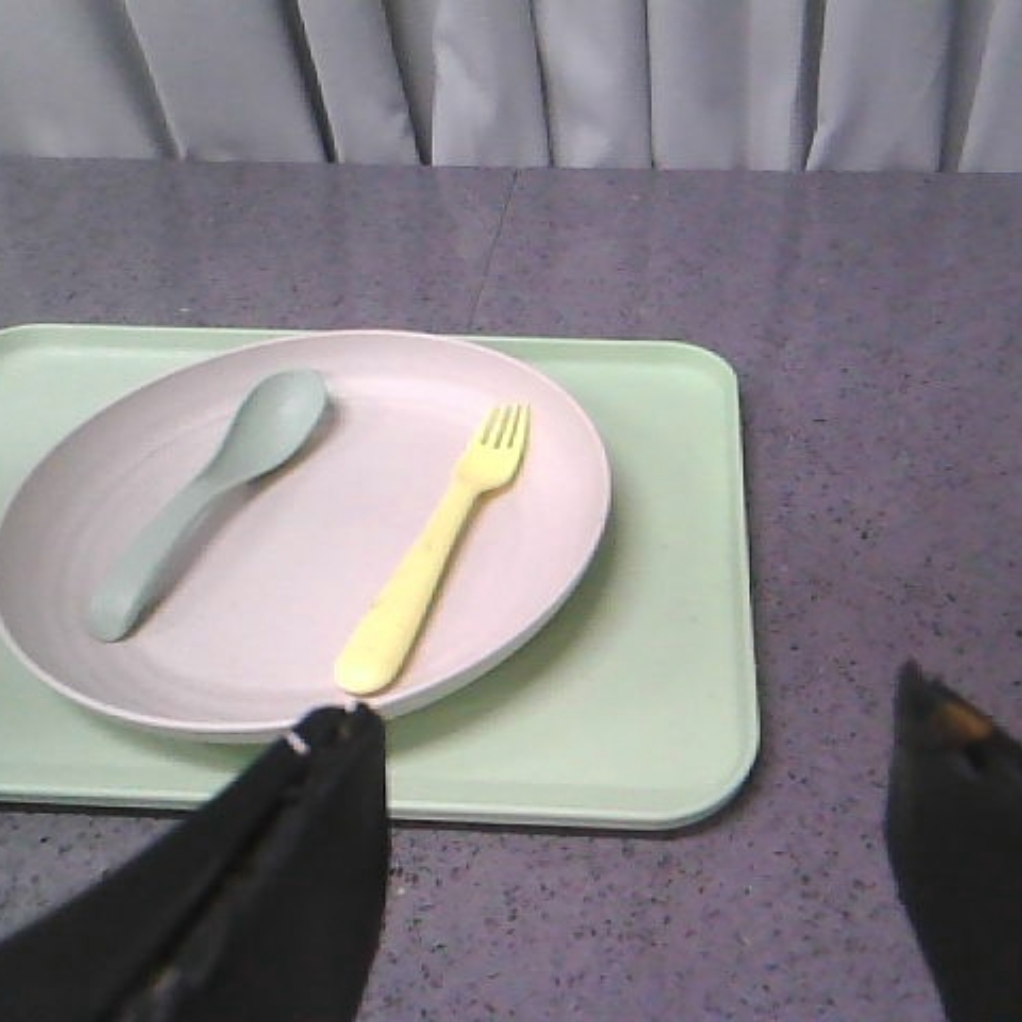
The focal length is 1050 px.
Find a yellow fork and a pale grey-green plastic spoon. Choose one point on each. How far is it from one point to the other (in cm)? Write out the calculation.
Yellow fork: at (377, 648), depth ≈ 36.5 cm
Pale grey-green plastic spoon: at (279, 414), depth ≈ 46.8 cm
Difference in the image plane ≈ 11.1 cm
Depth difference = 46.8 − 36.5 = 10.3 cm
Total distance = √(difference in the image plane² + depth difference²) = √(11.1² + 10.3²) = 15.1 cm
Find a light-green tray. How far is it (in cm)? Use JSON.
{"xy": [620, 722], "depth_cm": 34.8}
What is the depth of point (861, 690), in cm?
36.0
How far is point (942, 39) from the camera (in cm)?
63.2
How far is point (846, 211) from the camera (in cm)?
64.5
